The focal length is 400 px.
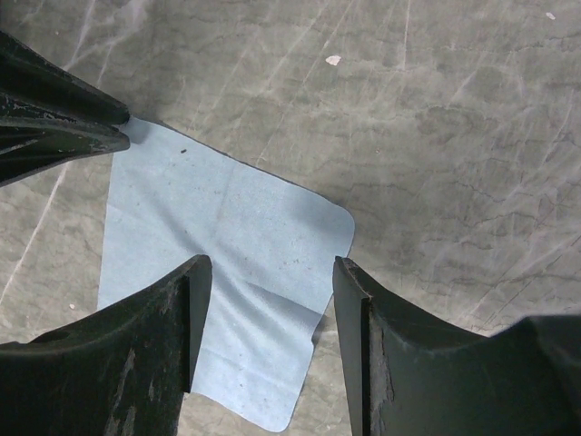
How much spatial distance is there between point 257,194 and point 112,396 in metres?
0.13

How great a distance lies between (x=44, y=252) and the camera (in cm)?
25.0

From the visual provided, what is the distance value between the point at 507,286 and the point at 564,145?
56 millimetres

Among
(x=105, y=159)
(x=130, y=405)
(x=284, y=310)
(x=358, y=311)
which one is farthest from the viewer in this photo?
(x=105, y=159)

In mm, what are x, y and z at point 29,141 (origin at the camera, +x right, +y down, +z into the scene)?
(-112, -33, 166)

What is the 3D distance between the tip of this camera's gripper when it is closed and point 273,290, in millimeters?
48

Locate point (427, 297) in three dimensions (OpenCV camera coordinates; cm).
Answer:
(5.8, 3.4, 16.8)

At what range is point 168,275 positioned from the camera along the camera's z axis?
0.383ft

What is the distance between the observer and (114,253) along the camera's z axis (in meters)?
0.23

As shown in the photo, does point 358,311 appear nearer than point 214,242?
Yes

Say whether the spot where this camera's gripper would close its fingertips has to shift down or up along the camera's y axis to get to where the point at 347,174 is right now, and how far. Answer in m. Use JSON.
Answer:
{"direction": "up", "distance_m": 0.036}

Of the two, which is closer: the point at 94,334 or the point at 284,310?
the point at 94,334

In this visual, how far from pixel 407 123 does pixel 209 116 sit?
0.297ft

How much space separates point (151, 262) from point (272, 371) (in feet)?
0.29

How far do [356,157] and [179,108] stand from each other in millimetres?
90

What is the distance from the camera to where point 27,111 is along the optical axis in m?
0.15

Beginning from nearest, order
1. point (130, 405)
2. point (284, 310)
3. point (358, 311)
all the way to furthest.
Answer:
point (130, 405) < point (358, 311) < point (284, 310)

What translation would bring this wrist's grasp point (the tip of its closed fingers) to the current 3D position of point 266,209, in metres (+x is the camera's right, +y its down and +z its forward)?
(-0.004, -0.022, 0.037)

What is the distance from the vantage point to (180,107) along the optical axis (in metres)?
0.19

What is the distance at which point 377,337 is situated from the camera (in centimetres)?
7.7

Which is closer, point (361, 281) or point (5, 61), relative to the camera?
point (361, 281)

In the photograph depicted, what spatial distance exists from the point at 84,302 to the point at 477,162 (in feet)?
0.77

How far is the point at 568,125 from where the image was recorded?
0.14 m

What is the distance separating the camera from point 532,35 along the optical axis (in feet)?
0.44

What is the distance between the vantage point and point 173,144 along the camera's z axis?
19.6 centimetres

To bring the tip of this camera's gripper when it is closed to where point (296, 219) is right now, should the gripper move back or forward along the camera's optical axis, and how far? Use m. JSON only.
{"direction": "forward", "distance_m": 0.032}

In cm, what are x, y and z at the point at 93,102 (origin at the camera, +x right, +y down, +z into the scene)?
(-9.2, -5.4, 18.1)
